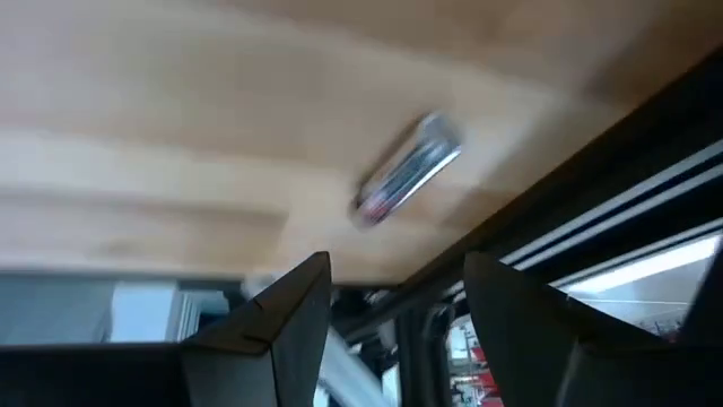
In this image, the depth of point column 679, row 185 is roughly 121 millimetres.
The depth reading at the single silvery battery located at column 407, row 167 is 124 millimetres.
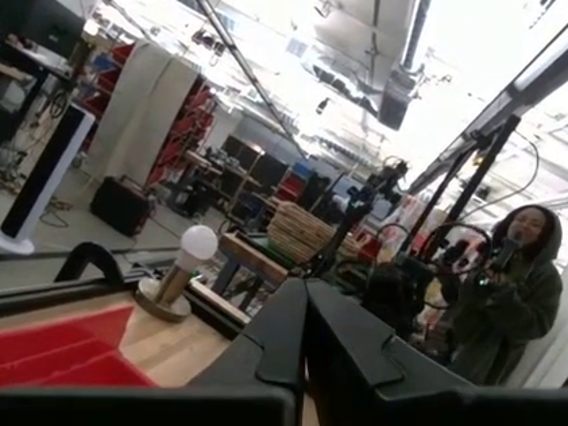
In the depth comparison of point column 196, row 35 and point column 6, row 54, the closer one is point column 6, row 54.
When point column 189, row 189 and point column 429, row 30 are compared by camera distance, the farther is point column 189, row 189.
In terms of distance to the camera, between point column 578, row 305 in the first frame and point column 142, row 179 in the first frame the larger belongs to point column 142, row 179 in the first frame.
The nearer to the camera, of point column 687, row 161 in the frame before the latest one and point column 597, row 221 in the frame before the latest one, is point column 687, row 161 in the frame before the latest one.
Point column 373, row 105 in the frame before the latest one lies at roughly 107 millimetres from the camera.
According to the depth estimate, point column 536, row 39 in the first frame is 88 millimetres from the camera.
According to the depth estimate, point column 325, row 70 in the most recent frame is 5138 millimetres from the camera.
